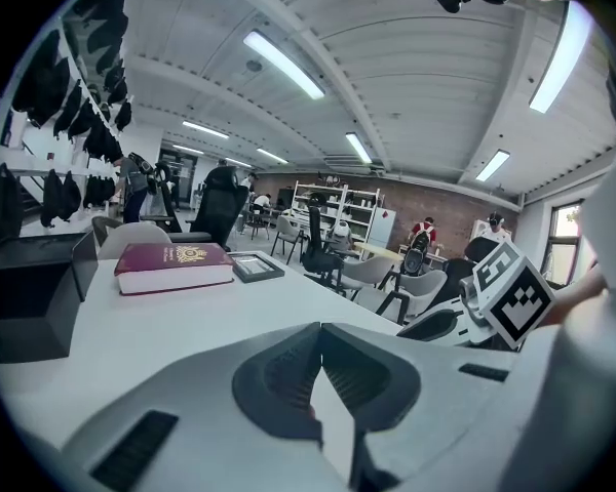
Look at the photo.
Compute the depth of pixel x=290, y=262 in camera coordinates. I need it in meters. Format: JSON
Answer:
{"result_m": 2.61}
Distance, pixel x=379, y=120 to the book located at x=177, y=269 in meters? Format: JSON
Answer:
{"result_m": 3.31}
At what distance from the camera does the book located at x=177, y=269 appear in meters? Format: JSON
Answer:
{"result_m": 0.22}
Please determine how far apart pixel x=349, y=120 and pixel x=245, y=138 are. I need it in meters. Format: JSON
Answer:
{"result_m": 3.21}
Estimate how far from the lens pixel x=245, y=138 is. I need it in meters. Format: JSON
Answer:
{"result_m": 3.99}
How far is pixel x=344, y=122 located from pixel x=407, y=235 in meters? Format: JSON
Answer:
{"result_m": 3.11}
I need to know which is nearer the camera, pixel x=349, y=120 or pixel x=407, y=235. Format: JSON
Answer:
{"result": "pixel x=349, y=120"}
What's the distance between pixel x=454, y=177 and pixel x=290, y=262 in meters? Format: JSON
Answer:
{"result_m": 4.54}
